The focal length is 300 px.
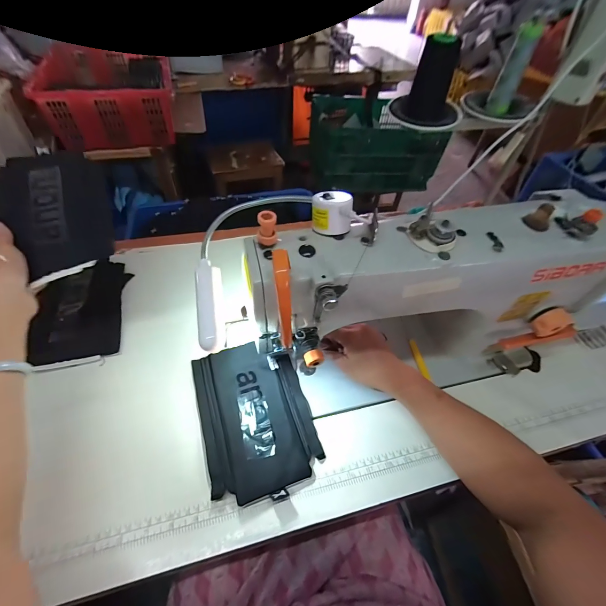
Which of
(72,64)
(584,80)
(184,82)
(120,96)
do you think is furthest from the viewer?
(184,82)

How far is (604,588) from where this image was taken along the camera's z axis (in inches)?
10.38

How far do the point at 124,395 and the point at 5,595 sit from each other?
0.227 metres

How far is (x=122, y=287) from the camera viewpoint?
0.512 metres

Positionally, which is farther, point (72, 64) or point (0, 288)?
point (72, 64)

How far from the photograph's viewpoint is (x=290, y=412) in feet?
1.319

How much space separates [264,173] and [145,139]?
0.480 metres

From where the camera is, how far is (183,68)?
140.9 cm

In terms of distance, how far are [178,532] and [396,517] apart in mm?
343

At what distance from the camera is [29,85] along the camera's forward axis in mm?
807

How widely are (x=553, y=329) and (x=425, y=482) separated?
0.260 m

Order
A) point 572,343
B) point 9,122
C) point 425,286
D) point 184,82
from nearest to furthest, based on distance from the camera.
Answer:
point 425,286 < point 572,343 < point 9,122 < point 184,82

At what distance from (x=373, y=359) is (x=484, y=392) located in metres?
0.455

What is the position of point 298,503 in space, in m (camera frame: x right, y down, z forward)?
(-0.005, 0.230, 0.345)

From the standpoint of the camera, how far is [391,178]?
4.900 ft

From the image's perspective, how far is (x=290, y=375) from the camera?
441mm

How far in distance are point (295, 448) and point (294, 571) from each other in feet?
0.624

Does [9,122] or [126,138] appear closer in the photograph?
[9,122]

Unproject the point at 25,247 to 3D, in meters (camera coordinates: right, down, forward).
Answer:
(-0.330, -0.066, 0.358)

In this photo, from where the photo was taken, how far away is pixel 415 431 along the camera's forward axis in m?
0.431

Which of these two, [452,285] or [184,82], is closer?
[452,285]

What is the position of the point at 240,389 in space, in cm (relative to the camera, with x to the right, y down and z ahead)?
(-8.6, 11.9, 41.3)

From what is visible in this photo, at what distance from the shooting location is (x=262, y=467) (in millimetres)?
350
